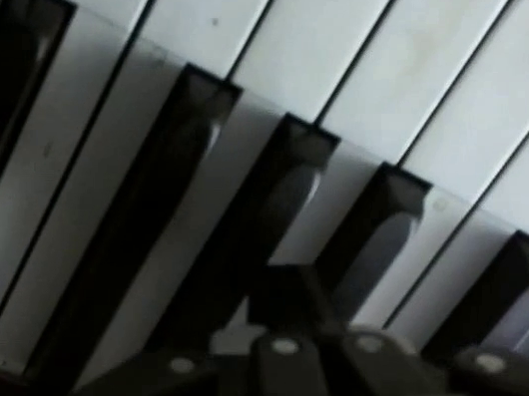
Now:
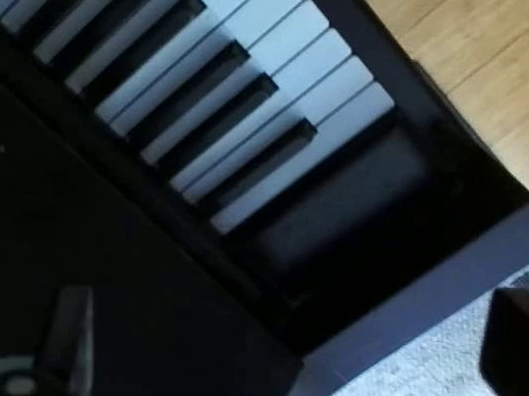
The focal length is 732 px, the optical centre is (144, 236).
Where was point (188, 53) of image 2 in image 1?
[412, 295]
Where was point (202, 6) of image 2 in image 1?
[425, 193]
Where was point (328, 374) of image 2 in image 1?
out of view
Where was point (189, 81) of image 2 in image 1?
[431, 350]
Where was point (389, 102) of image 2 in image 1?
out of view
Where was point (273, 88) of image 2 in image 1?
out of view
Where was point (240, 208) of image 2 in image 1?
out of view
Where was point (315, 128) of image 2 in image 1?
out of view
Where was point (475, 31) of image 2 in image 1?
out of view
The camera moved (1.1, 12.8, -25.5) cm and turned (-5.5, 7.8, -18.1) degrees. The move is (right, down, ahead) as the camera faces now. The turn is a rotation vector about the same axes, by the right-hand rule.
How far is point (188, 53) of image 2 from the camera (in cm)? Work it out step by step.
In image 1: (412, 295)
Lens distortion: small
Without the rotation = (412, 295) rotated by (5.5, -7.8, 18.1) degrees = (285, 286)
Shift in y = 286 - 53 = 233 px
Pixels from centre = 286 - 236 = 50 px
Depth = (focal length × move down - pixels from centre × move ahead) / shift = (732 × 12.8 - 50 × (-25.5)) / 233 = (9369.6 - (-1275)) / 233 = 10644.6 / 233 = 45.7 cm
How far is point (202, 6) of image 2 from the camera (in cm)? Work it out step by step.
In image 1: (425, 193)
Lens distortion: small
Without the rotation = (425, 193) rotated by (5.5, -7.8, 18.1) degrees = (328, 198)
Shift in y = 198 - 6 = 192 px
Pixels from centre = 198 - 236 = -38 px
Depth = (focal length × move down - pixels from centre × move ahead) / shift = (732 × 12.8 - (-38) × (-25.5)) / 192 = (9369.6 - 969) / 192 = 8400.6 / 192 = 43.8 cm
